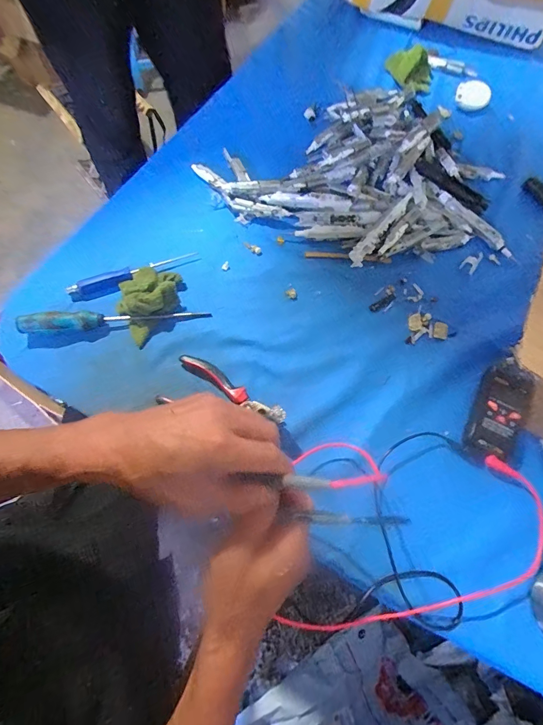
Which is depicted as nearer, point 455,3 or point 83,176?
point 455,3

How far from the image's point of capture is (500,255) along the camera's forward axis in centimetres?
57.6

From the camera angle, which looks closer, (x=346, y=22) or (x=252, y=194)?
(x=252, y=194)

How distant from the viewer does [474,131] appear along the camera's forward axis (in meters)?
0.701

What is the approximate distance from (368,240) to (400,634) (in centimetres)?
90.0

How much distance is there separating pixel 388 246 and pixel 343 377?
21.8cm

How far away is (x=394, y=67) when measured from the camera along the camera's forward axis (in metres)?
0.767

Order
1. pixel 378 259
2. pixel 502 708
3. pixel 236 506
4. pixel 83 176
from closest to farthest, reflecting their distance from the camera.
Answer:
1. pixel 236 506
2. pixel 378 259
3. pixel 502 708
4. pixel 83 176

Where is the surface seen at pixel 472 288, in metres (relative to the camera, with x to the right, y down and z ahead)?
(0.298, -0.111, 0.561)

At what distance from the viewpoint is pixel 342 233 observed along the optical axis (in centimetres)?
59.4

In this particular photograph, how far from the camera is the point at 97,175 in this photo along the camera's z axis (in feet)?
4.590

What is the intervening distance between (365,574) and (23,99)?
2.362 meters

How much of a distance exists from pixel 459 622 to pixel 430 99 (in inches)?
34.53

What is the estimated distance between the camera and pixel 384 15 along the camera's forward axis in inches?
31.77

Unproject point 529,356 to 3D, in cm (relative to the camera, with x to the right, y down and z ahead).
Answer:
(27.0, -0.6, 39.4)

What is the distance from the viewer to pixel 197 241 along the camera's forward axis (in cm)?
59.3

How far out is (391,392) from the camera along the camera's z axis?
0.494 meters

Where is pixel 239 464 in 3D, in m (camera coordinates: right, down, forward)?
(-0.023, 0.073, 0.271)

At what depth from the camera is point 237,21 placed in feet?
6.575

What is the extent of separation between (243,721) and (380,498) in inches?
26.72

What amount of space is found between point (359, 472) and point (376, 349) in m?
0.169

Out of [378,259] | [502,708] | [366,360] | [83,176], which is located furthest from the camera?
[83,176]

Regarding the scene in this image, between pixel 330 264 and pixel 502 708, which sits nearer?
pixel 330 264
